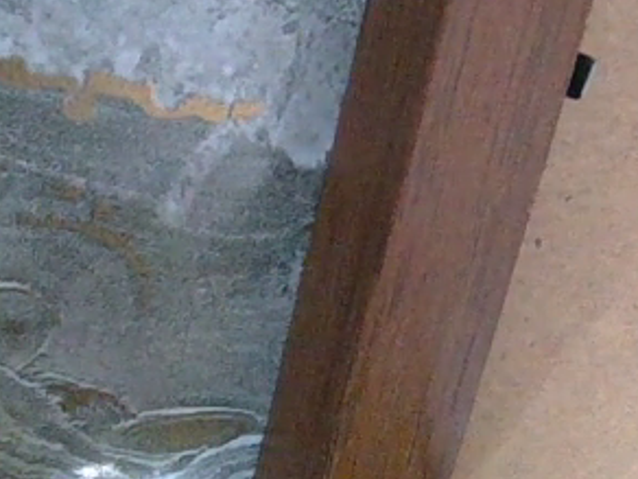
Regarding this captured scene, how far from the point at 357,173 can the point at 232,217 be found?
14 millimetres

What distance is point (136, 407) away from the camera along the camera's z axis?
0.300ft

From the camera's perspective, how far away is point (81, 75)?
79 millimetres

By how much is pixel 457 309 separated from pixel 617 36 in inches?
1.48

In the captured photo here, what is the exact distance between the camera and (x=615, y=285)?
0.11 meters

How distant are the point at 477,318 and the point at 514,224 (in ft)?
0.03

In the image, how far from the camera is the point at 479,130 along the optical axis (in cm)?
8.0

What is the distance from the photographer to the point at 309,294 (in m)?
0.09

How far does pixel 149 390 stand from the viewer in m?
0.09

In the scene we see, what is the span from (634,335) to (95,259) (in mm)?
69

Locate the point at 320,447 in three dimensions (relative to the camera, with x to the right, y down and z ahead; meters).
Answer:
(0.000, 0.020, 0.085)

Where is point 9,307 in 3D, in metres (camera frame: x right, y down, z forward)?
(-0.031, 0.007, 0.083)

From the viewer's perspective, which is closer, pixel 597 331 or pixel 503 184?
pixel 503 184

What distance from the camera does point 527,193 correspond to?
8.5 cm

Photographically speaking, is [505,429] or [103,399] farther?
[505,429]

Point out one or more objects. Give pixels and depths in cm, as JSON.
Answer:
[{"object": "moulding", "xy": [459, 141], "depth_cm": 7.9}]

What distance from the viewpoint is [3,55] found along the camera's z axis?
75 millimetres
